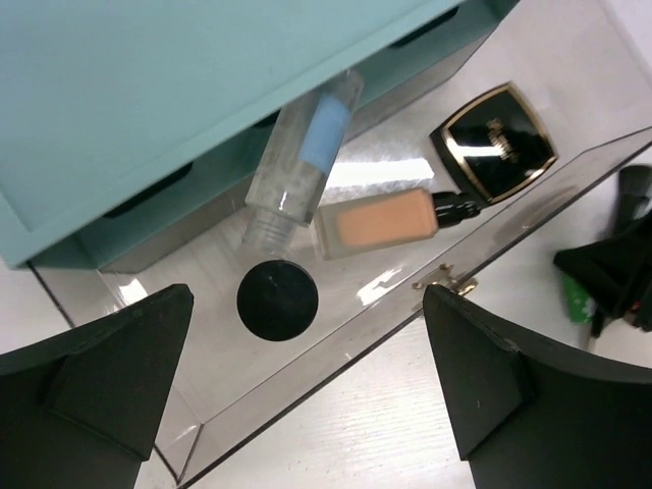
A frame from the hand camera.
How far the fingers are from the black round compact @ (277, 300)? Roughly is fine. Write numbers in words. seven centimetres
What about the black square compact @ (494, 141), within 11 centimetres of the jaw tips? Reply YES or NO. NO
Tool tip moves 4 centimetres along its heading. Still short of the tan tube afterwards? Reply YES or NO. YES
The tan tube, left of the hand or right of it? right
